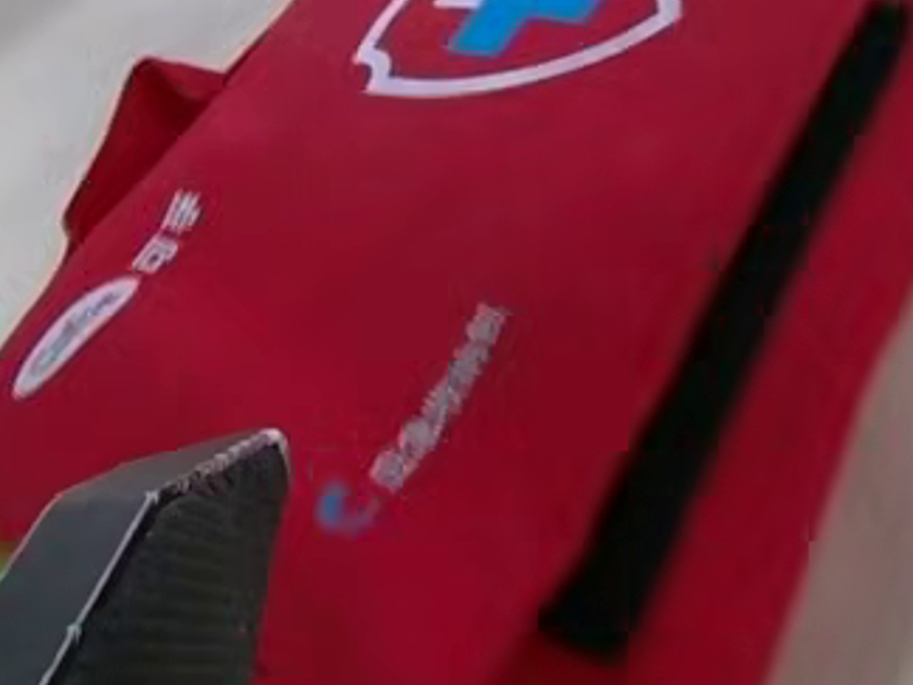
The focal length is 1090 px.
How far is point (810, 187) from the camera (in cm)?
18.7
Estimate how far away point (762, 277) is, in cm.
17.7
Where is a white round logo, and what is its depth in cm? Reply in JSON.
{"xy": [97, 305], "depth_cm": 20.1}
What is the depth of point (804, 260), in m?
0.180
